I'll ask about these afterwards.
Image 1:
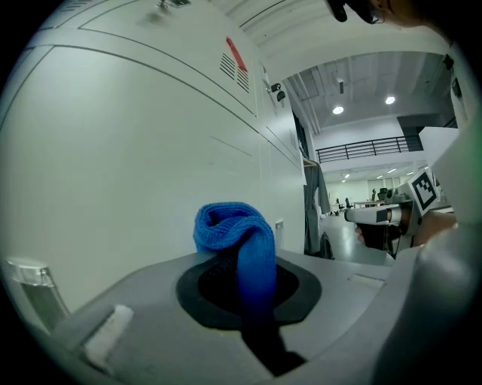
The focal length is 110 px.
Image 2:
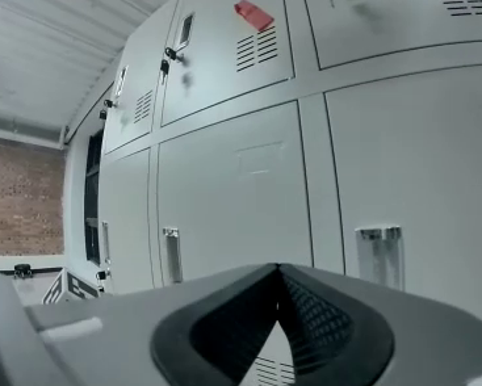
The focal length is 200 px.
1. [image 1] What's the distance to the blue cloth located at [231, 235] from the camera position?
About 7cm
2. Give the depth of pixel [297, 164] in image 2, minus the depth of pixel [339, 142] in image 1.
-427cm
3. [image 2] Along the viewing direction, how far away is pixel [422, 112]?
About 13cm
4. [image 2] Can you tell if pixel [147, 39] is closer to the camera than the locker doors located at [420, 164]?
No
